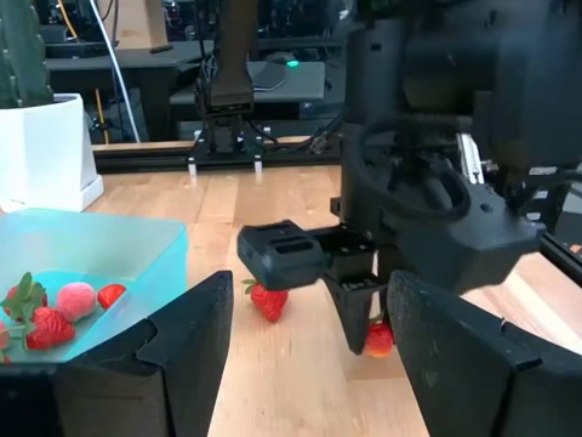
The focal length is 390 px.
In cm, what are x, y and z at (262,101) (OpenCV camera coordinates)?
(-6.8, -27.3, 91.8)

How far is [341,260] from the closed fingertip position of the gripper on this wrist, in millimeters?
118

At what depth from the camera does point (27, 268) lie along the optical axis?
0.383 m

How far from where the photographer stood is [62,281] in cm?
38.0

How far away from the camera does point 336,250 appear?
23.0 centimetres

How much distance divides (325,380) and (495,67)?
220 millimetres

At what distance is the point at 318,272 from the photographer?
219 mm

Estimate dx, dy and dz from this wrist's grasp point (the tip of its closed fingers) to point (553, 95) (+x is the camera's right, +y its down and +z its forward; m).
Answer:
(0.091, -0.066, 0.038)

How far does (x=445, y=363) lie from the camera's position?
7.6 cm

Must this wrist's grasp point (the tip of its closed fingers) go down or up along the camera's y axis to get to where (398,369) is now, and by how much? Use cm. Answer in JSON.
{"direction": "down", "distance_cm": 9.0}

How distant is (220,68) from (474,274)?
473mm

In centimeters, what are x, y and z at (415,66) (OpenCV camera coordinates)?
(5.8, -7.2, 18.7)

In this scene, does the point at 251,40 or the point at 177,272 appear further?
the point at 251,40

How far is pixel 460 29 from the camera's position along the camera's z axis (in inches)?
6.71

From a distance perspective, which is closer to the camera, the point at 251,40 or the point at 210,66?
the point at 251,40

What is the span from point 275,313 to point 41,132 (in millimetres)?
367

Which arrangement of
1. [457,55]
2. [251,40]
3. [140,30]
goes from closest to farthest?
[457,55] < [251,40] < [140,30]

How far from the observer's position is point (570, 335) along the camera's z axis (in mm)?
317

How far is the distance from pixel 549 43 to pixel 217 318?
0.148 meters

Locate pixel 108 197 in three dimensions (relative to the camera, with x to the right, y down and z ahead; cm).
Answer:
(-26.8, -3.1, 56.6)

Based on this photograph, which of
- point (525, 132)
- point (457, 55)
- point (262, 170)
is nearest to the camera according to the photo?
point (525, 132)

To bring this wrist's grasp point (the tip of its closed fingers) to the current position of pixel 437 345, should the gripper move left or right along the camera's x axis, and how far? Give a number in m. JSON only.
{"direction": "right", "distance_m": 0.023}

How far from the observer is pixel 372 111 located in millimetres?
210

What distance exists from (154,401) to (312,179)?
57.7 centimetres

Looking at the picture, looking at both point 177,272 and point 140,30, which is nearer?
point 177,272

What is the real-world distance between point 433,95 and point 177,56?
3.205 ft

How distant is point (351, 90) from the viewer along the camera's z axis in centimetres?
21.8
